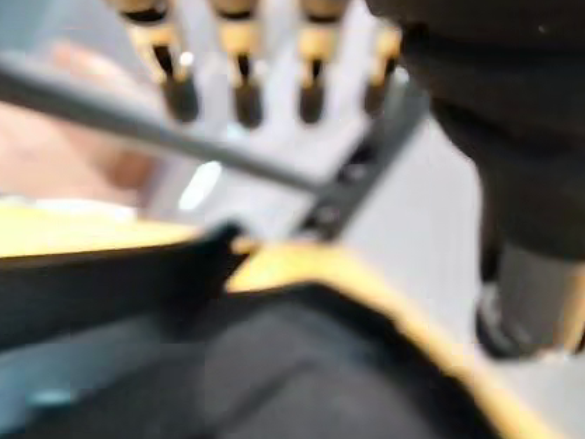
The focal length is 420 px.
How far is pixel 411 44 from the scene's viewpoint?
0.201ft

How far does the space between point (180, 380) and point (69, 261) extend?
0.05 metres

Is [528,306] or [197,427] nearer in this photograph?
[528,306]

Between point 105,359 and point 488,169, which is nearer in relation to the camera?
point 488,169

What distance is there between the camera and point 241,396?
0.491ft

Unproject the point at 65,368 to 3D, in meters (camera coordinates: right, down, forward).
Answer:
(-0.065, 0.042, 0.119)

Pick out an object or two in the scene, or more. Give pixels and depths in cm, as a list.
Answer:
- housing (292, 410): 15.7 cm

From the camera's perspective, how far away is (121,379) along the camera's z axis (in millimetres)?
126

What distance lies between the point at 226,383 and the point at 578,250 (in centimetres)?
11.9

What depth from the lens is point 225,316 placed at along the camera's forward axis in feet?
0.59

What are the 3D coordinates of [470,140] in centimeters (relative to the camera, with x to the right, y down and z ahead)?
(2.5, -1.1, 6.2)

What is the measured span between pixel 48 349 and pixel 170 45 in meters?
0.10

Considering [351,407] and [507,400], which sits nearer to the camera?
[351,407]

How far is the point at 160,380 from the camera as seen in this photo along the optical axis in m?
0.13

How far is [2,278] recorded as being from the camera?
10.1 cm

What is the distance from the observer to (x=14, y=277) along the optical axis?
4.06 inches

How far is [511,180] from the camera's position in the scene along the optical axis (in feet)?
0.19
